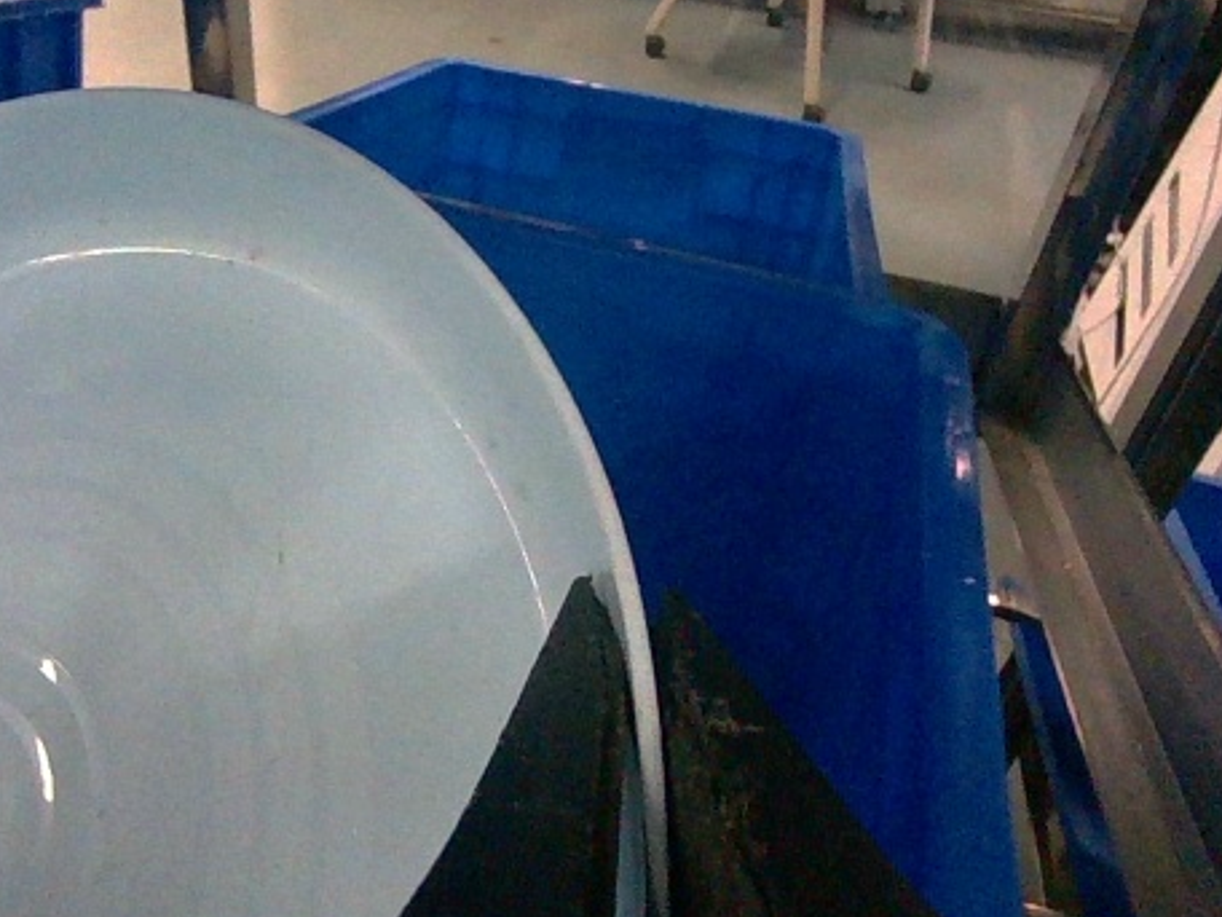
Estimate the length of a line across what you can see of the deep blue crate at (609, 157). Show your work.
Physical size ≈ 32.4 cm
Edges: (339, 96), (869, 216)
Size in pixels = √((869 - 339)² + (216 - 96)²) = 543 px
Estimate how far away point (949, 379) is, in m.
0.34
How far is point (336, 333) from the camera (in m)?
0.12
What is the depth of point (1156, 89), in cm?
69.3
